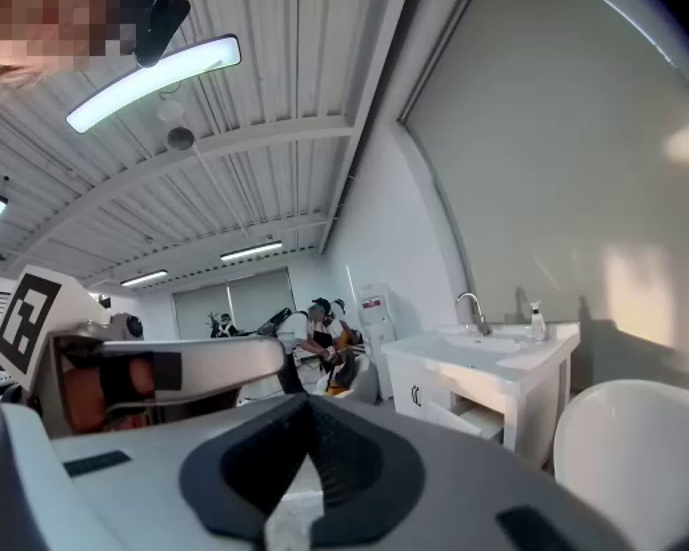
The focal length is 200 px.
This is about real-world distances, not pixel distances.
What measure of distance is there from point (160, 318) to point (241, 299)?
77.89 inches

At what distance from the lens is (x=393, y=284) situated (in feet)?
7.172

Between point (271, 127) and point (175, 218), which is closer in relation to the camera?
point (271, 127)

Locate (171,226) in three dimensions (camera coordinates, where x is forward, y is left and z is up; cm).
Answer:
(245.1, 265.3, 84.9)

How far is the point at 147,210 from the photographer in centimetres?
190.9

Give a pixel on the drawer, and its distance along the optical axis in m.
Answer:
(484, 420), 0.616 m

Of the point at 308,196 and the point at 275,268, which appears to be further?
the point at 275,268

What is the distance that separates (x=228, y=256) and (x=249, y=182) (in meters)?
1.565

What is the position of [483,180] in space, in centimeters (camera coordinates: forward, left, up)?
(110.6, -86.2, 59.2)

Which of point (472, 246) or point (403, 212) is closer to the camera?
point (472, 246)

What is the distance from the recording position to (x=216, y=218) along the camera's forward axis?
2789 millimetres

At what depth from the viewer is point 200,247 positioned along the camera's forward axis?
3087 millimetres

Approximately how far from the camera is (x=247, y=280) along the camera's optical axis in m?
4.072

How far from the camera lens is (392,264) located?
2.141m

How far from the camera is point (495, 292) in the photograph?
1.162 m

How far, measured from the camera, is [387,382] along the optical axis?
2.040 meters

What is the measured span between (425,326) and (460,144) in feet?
4.626

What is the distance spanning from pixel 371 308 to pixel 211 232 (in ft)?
9.929
